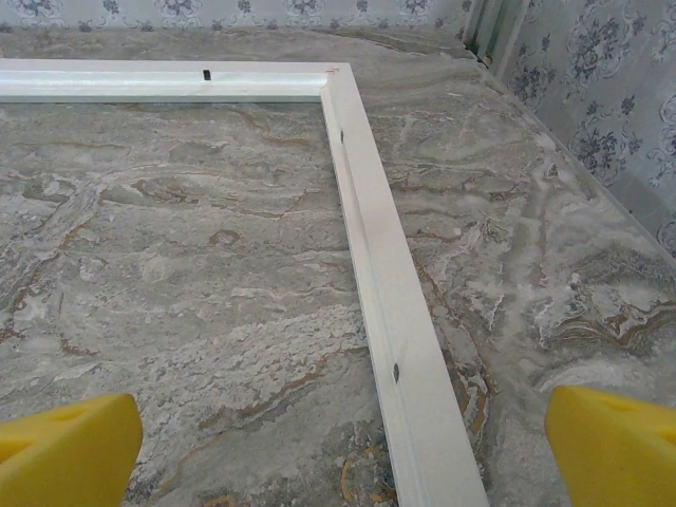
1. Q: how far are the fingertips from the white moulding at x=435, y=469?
roughly 5.8 cm
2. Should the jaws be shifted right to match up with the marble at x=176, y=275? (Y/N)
N
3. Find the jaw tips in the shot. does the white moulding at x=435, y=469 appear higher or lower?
lower
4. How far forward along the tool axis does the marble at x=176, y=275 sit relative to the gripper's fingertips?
roughly 10.1 cm
